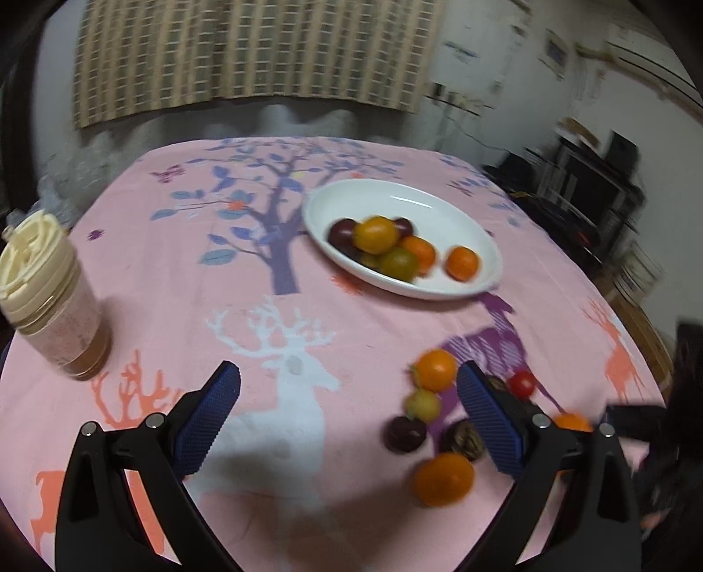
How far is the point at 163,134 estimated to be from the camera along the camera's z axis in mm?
759

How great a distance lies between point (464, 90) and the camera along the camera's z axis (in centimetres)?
93.3

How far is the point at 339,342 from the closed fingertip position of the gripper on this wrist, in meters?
0.09

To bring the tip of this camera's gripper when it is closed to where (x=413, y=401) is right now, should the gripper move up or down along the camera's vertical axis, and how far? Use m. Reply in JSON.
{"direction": "down", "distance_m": 0.045}

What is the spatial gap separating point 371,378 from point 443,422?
6.8 cm

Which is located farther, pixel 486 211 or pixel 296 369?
pixel 486 211

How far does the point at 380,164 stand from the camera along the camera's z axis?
0.57m

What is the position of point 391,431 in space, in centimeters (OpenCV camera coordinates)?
(2.9, 9.3, 15.9)

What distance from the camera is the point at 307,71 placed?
2.334 ft

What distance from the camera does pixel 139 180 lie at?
0.35 meters

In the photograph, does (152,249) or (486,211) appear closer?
(152,249)

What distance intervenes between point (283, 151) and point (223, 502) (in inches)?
23.12

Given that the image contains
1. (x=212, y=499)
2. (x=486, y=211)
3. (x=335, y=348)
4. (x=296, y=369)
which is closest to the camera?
(x=212, y=499)

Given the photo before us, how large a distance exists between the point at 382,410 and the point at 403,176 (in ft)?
1.60

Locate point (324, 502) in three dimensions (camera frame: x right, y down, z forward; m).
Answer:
(-0.014, 0.132, 0.129)

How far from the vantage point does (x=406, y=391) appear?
19.9 cm

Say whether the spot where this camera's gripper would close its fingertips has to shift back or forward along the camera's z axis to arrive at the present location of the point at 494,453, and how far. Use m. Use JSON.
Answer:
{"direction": "back", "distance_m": 0.063}

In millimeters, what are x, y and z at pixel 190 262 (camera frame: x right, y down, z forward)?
(-165, -28, 250)

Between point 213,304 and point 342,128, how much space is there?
1032 millimetres

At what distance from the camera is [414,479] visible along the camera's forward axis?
0.14m

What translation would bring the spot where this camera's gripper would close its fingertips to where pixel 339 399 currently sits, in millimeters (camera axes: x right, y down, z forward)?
(-6, 45, 55)

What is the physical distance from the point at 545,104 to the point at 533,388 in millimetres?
1725

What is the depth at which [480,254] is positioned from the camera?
0.34 m

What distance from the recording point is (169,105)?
600mm

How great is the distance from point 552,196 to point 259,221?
1484 millimetres

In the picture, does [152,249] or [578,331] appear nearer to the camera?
[152,249]

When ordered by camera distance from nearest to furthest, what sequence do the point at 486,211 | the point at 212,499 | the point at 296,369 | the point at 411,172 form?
the point at 212,499 < the point at 296,369 < the point at 486,211 < the point at 411,172
